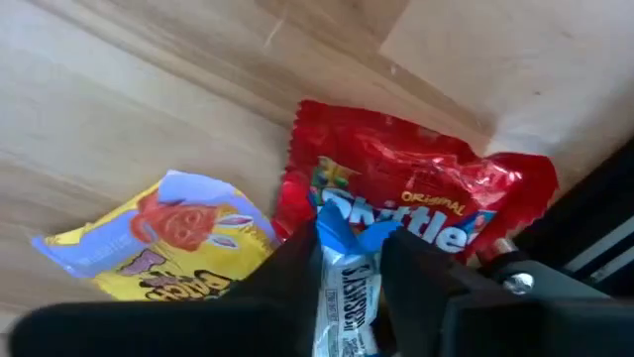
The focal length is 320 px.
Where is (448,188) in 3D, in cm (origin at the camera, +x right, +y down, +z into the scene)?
(3.6, 0.3, 9.4)

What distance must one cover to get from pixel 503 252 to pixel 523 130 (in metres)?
0.040

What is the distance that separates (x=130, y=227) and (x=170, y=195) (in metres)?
0.016

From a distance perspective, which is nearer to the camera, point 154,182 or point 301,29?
point 301,29

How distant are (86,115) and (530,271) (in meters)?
0.143

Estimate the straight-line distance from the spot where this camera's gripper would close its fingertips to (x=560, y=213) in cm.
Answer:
7.3

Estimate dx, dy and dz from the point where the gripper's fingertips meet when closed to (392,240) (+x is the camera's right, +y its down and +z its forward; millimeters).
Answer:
(9, -1, -19)

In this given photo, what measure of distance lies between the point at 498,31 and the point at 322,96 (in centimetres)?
5.0

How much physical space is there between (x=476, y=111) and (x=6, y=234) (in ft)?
0.537

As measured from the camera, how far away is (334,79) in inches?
3.52

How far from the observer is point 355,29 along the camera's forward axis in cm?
8.2

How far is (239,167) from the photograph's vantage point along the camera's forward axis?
0.103m

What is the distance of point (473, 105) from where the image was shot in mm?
96

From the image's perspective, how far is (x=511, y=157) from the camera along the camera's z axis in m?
0.094

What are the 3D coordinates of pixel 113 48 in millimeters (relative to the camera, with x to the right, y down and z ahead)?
(-54, -34, 82)

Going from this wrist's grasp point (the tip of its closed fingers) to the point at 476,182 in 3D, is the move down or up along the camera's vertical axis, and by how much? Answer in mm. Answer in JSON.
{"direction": "up", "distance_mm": 17}

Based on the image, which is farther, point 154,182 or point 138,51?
point 154,182

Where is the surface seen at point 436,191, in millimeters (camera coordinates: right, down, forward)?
(33, 4, 94)

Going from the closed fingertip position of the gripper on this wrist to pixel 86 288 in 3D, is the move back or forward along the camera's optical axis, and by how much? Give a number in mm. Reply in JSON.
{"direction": "forward", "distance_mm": 20}

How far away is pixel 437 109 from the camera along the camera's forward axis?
0.314ft

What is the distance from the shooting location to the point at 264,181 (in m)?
0.106

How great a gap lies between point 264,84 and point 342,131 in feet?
0.082

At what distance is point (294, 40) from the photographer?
0.083 metres

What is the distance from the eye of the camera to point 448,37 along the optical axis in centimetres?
8.5
